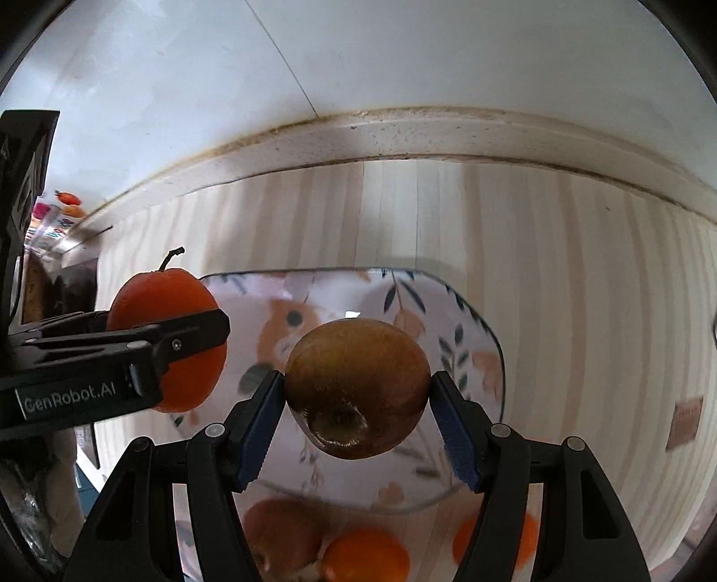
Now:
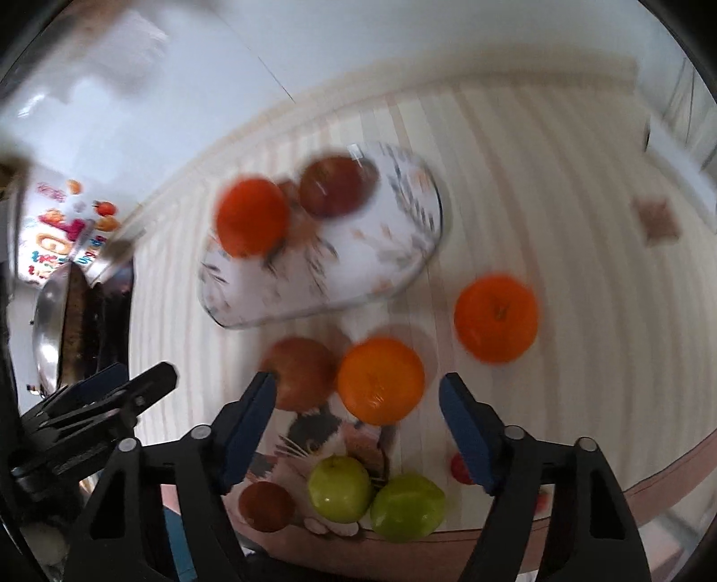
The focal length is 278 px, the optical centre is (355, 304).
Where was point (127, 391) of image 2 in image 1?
on the gripper
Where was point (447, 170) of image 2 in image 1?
[520, 341]
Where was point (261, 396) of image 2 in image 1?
on the gripper
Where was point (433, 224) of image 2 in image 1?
hidden
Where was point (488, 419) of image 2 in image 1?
on the gripper
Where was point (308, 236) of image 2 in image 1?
hidden
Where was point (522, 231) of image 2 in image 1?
hidden
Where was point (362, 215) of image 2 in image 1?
hidden
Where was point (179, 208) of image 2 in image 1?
[149, 219]
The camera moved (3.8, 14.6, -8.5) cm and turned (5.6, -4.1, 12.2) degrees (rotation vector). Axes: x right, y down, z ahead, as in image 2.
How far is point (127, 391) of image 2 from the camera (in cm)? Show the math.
In image 1: it moves with the camera, so can't triangulate
Depth ≈ 10.4 cm
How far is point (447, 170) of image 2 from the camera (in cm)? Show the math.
In image 1: (520, 341)
Lens distortion: too large to triangulate
Depth ≈ 23.8 cm
